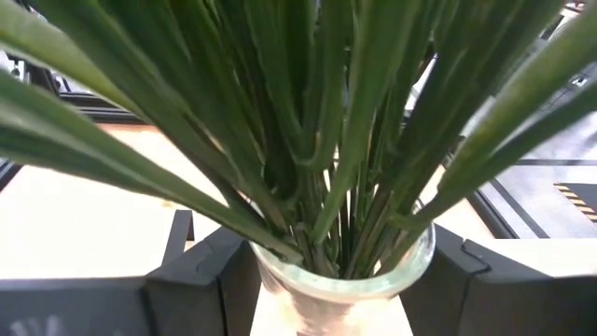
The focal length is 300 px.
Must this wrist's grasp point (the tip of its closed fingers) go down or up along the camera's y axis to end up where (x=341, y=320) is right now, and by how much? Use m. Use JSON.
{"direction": "down", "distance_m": 0.025}

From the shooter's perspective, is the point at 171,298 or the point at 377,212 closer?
the point at 171,298

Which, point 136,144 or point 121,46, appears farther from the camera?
point 136,144

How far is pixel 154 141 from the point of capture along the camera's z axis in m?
0.50

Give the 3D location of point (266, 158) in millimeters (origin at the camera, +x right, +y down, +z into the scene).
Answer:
(-7, -2, 63)

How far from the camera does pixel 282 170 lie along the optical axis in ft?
0.21

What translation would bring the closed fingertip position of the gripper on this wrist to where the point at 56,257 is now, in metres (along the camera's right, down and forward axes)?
(-0.284, 0.084, 0.229)

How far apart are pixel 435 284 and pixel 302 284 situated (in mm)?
32

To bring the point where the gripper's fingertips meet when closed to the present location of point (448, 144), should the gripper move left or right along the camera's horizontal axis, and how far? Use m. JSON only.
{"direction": "right", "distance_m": 0.018}

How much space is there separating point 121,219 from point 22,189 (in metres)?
0.15

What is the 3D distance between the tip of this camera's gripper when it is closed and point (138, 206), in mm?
371

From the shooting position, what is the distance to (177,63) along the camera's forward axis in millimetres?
47

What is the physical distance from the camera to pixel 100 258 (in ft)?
1.13

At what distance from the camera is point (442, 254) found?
0.07 metres

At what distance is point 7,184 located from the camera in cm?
40.4

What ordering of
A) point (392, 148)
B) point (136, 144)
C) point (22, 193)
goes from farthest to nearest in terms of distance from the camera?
point (136, 144) → point (22, 193) → point (392, 148)

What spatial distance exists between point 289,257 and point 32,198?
468 mm

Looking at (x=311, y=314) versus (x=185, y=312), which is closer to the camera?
(x=185, y=312)

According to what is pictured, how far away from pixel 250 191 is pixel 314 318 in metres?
0.05

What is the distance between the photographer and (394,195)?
0.220 feet

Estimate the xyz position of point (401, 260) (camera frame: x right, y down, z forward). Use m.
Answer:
(0.027, 0.025, 0.079)

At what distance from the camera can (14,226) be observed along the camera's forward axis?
1.175 feet

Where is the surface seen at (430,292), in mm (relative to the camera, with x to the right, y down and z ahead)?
(33, 31, 74)

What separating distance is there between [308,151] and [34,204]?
474mm

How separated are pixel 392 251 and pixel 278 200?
0.04 m

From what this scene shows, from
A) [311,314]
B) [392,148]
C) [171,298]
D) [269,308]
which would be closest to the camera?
[171,298]

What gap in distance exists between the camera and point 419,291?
79mm
